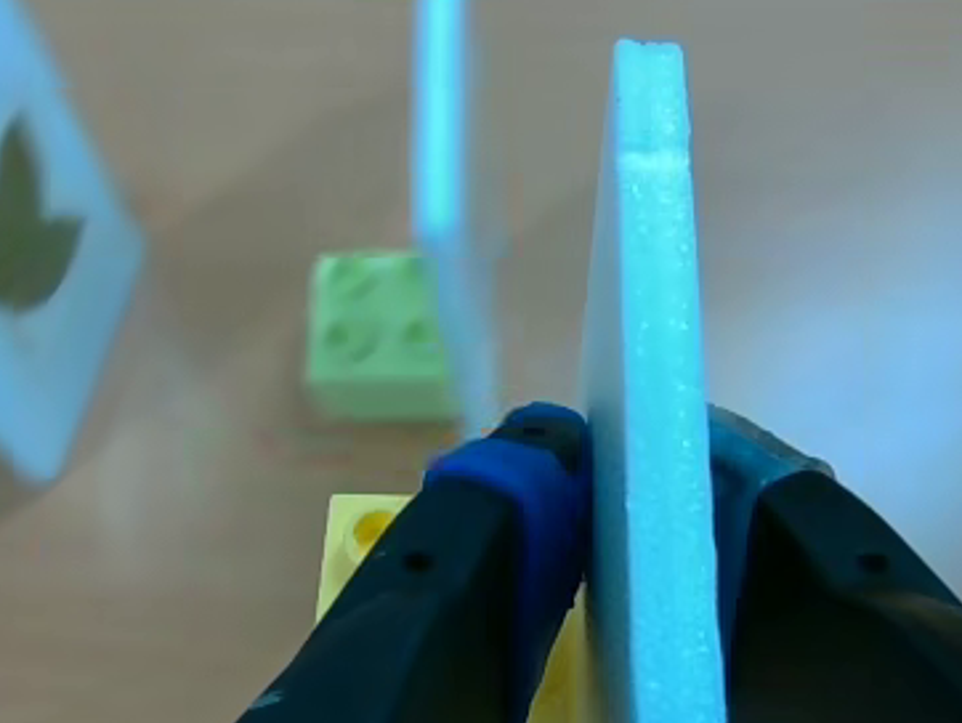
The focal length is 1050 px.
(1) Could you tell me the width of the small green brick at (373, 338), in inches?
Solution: 1.0 in.
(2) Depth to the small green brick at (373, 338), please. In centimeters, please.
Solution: 20.9 cm.
